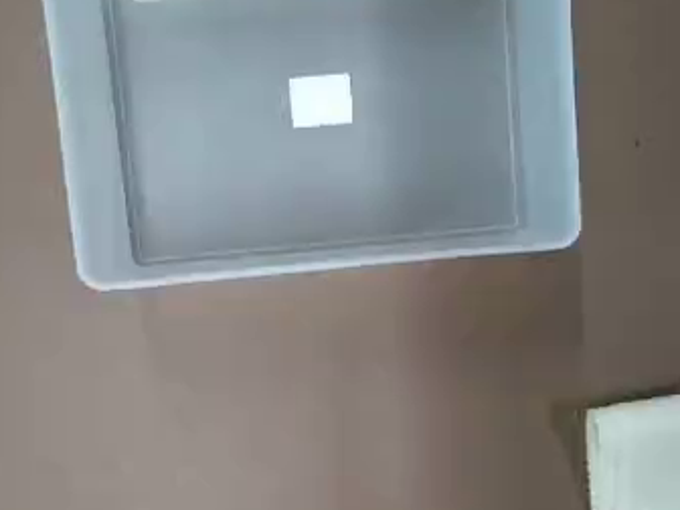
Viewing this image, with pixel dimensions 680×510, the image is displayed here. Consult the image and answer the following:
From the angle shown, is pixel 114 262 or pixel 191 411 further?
pixel 191 411

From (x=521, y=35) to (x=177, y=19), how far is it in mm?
252

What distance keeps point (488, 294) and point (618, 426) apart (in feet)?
0.472

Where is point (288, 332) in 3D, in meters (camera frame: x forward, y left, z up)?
(0.604, 0.040, -0.061)

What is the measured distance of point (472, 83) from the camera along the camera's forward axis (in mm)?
609

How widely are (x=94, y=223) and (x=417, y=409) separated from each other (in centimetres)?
27.7

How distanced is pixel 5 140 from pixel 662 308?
20.39 inches

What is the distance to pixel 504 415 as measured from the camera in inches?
23.90

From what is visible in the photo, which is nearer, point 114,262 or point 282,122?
point 114,262

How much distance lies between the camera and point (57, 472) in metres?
0.601

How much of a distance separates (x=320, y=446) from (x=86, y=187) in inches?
10.19

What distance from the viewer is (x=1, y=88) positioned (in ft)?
1.972

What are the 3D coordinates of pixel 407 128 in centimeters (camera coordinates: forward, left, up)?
(60.9, -5.1, 9.3)

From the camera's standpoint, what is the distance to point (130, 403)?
0.602m

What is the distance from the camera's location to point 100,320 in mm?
602

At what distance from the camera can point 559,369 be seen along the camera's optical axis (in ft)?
1.996

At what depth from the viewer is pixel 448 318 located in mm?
607

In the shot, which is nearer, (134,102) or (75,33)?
(75,33)

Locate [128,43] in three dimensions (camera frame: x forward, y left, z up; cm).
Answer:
(60.4, 15.7, 15.5)

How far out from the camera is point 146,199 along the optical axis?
60.6 centimetres

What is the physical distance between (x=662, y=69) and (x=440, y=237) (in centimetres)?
20.7
